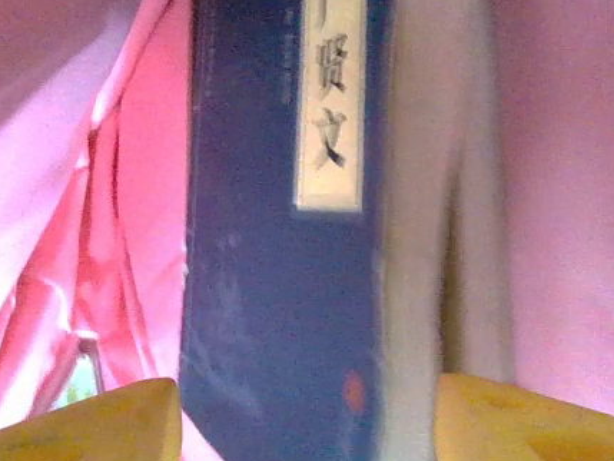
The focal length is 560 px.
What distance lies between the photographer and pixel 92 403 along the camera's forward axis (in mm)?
84

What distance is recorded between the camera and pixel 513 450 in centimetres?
6.9

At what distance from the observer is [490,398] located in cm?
8.2

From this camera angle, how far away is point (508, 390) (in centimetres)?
8.6

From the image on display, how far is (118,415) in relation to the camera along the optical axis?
7.9 cm
